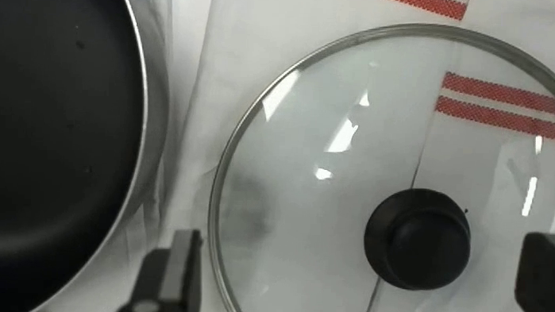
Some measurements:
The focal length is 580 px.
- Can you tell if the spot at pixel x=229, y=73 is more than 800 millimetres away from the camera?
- No
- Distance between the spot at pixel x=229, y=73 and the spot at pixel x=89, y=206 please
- 126 millimetres
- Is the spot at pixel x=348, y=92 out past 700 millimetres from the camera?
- No
